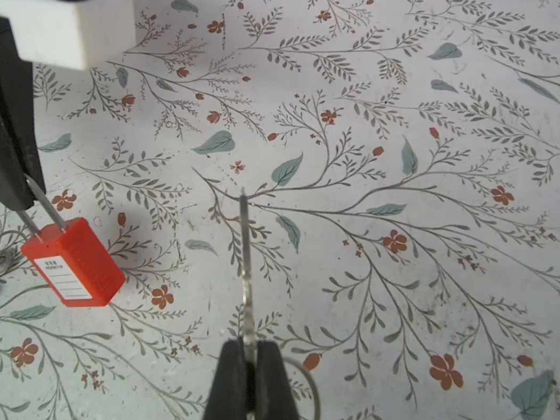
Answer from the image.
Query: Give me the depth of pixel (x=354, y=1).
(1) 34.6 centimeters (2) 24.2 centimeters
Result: 1
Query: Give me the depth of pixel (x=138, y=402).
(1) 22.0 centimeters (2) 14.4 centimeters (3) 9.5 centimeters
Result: 1
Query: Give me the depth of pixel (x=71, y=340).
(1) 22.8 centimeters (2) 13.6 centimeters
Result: 1
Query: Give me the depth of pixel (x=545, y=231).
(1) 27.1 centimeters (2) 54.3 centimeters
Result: 1
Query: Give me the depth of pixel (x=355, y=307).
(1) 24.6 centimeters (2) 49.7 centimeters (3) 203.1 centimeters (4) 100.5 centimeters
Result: 1
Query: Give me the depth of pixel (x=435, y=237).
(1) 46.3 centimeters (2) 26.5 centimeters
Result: 2
